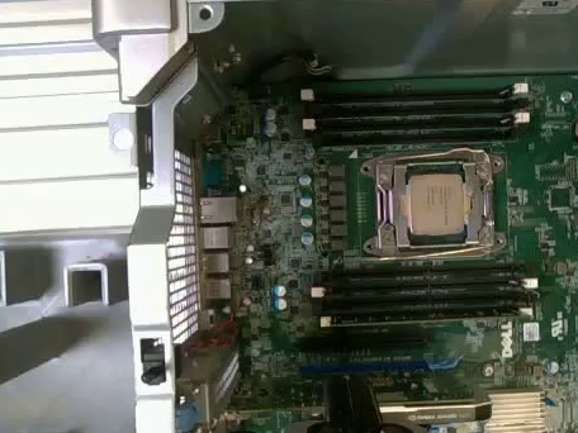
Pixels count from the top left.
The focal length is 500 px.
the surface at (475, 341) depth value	349 mm.
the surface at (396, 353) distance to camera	350 mm.
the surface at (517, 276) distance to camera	343 mm.
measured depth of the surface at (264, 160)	360 mm.
